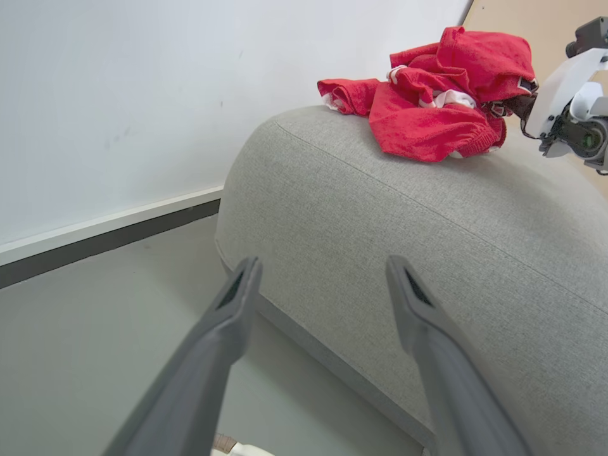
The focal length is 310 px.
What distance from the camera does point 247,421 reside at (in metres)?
0.396

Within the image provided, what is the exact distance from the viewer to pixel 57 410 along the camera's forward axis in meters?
0.350

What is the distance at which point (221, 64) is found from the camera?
0.559 metres

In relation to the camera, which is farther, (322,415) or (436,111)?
(322,415)

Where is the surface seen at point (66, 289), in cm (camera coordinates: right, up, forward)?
(-36.9, -9.6, 48.1)

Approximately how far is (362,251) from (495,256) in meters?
0.126

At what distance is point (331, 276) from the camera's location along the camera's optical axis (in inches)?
13.96

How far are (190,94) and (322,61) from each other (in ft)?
1.230

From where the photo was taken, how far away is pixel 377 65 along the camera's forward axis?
0.994m

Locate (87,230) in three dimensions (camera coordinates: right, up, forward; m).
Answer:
(-0.351, -0.005, 0.508)

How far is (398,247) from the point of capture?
0.309 m

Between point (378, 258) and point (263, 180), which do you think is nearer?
point (378, 258)

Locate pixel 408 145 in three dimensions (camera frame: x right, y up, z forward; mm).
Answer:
(114, 90, 333)

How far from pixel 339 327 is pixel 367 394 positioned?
11.4 cm

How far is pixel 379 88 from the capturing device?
0.388 metres

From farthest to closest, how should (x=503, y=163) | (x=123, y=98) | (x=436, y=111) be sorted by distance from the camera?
1. (x=123, y=98)
2. (x=503, y=163)
3. (x=436, y=111)

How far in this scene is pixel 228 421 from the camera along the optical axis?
0.388 meters

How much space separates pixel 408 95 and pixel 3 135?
486 mm

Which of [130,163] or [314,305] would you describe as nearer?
[314,305]

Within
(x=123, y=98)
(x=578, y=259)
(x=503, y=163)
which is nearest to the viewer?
(x=578, y=259)

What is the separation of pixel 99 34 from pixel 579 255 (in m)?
0.600

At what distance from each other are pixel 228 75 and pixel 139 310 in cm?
44.0

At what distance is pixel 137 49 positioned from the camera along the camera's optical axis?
0.440 metres
